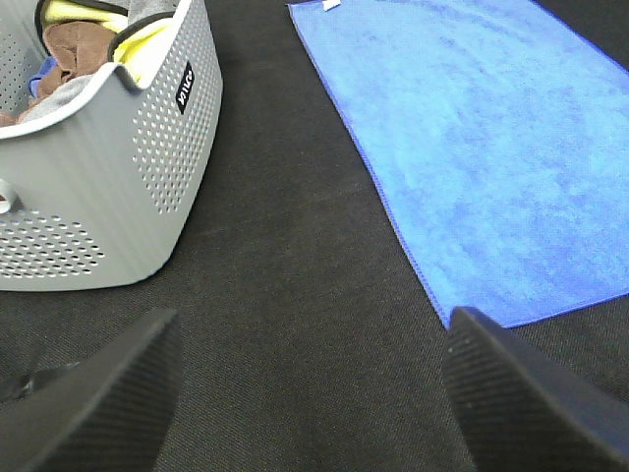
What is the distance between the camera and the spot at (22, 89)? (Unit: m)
I'd estimate 0.629 m.

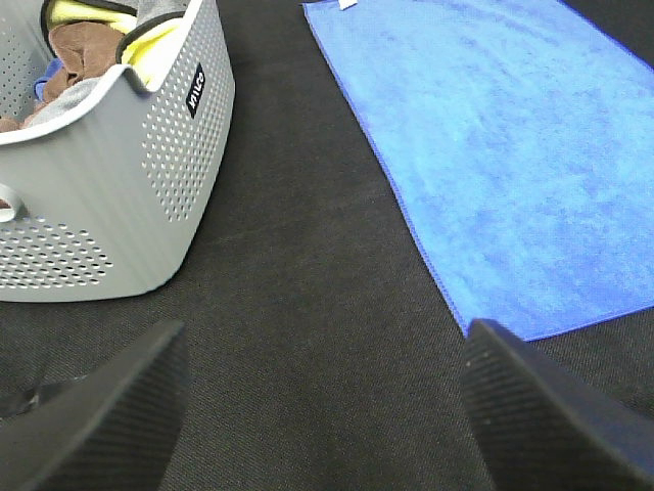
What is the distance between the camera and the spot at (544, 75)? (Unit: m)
I'd estimate 0.571 m.

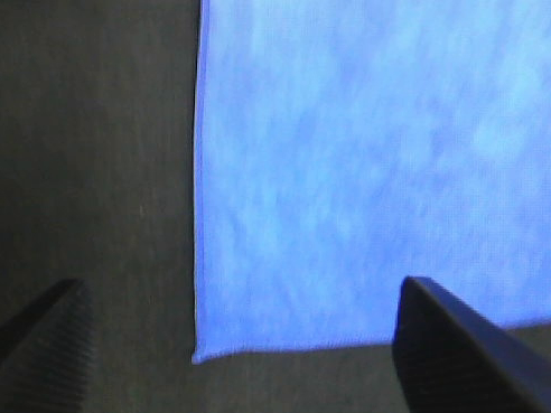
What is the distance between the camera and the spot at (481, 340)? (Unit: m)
I'd estimate 0.093 m.

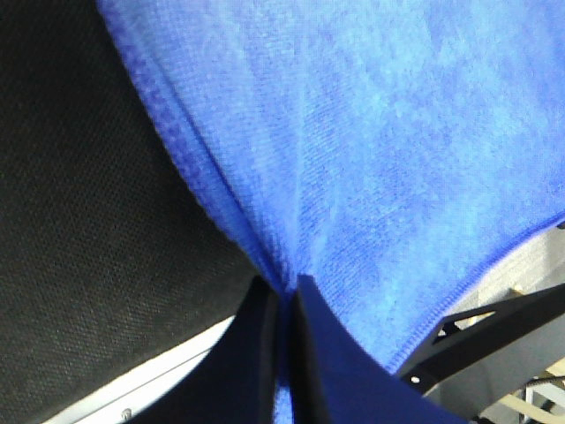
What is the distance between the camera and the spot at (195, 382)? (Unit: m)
I'd estimate 0.070 m.

